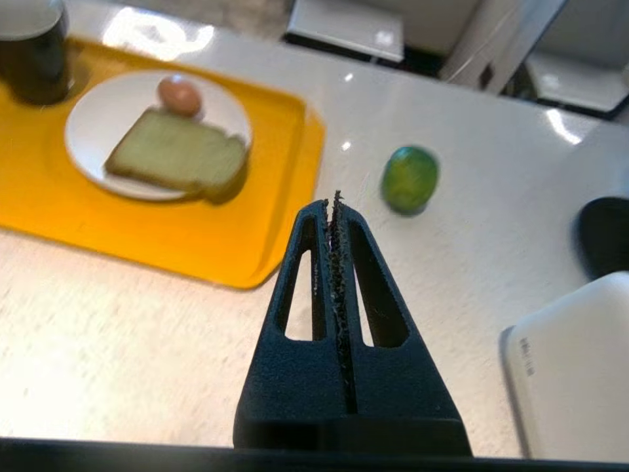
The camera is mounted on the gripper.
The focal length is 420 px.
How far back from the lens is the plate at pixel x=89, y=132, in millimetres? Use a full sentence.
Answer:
Looking through the camera, the plate at pixel x=89, y=132 is about 450 mm away.
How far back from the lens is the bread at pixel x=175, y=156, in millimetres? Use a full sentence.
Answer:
Looking through the camera, the bread at pixel x=175, y=156 is about 439 mm away.
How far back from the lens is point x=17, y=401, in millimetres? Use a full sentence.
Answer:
Looking through the camera, point x=17, y=401 is about 309 mm away.
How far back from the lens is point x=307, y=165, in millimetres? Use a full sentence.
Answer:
Looking through the camera, point x=307, y=165 is about 476 mm away.
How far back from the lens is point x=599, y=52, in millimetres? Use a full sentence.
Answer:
Looking through the camera, point x=599, y=52 is about 1745 mm away.
